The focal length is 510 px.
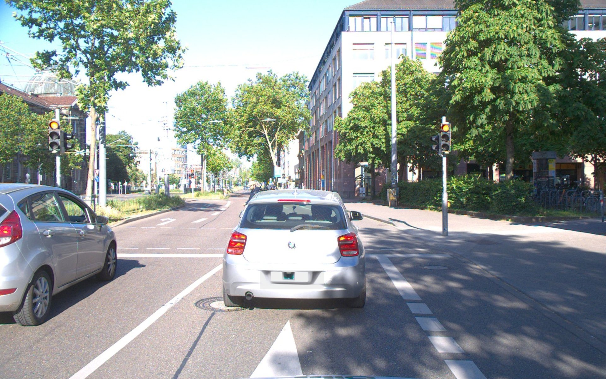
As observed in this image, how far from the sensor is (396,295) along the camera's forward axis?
23.0 feet

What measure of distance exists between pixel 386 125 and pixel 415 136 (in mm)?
3944

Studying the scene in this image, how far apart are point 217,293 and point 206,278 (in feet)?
3.78

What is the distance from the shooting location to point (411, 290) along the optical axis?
24.1 ft

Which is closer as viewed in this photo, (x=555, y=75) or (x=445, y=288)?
(x=445, y=288)

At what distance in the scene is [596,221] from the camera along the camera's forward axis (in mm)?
17293

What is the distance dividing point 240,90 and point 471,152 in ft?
138

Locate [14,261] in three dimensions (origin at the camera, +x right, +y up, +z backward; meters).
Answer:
(-2.94, -0.72, -5.10)

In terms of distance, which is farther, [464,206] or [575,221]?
[464,206]

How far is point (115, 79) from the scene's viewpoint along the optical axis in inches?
781

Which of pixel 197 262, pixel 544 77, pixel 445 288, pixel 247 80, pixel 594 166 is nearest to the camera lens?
pixel 445 288

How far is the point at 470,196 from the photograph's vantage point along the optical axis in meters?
23.8

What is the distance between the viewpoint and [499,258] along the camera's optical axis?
10519 mm

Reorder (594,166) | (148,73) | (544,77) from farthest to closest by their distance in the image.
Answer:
(594,166) → (544,77) → (148,73)

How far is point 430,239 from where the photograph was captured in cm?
1472

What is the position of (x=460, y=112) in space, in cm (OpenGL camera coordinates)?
(703, 325, -2342)

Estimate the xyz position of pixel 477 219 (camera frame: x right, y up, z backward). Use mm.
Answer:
(6832, -1271, -20579)

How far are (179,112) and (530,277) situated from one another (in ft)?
176

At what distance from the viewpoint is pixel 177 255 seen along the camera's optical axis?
10.8m

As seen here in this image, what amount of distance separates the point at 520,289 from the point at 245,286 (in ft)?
14.0

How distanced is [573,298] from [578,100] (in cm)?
1713

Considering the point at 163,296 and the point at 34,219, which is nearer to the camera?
the point at 34,219

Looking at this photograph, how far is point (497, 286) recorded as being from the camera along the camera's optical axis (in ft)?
25.1
